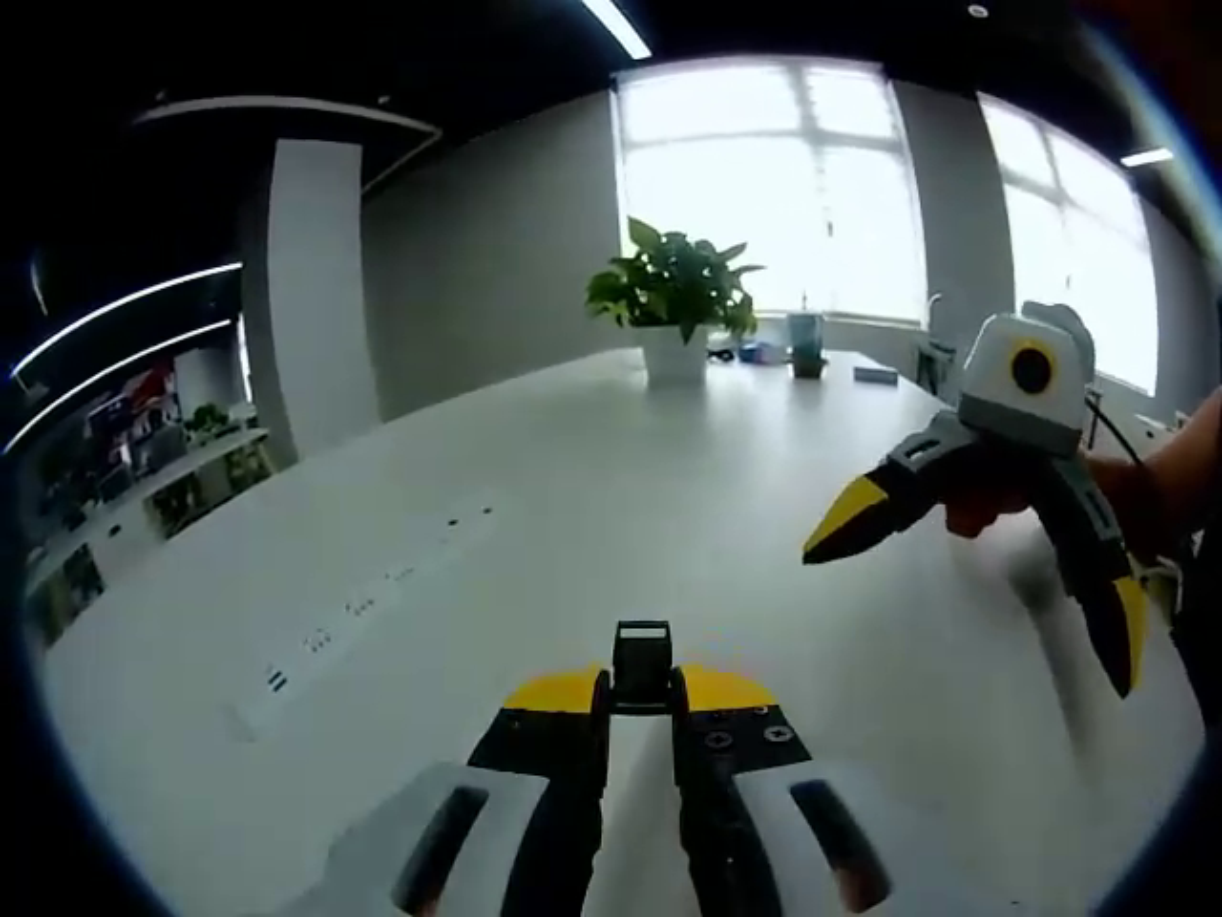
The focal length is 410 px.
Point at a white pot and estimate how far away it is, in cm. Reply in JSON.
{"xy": [673, 362], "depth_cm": 82.1}
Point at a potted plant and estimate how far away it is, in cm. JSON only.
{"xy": [676, 287], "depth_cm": 71.8}
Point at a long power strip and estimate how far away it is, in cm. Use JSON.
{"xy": [443, 535], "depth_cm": 31.1}
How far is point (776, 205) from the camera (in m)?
1.756
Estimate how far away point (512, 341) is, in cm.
249.4
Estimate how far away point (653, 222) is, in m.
2.033
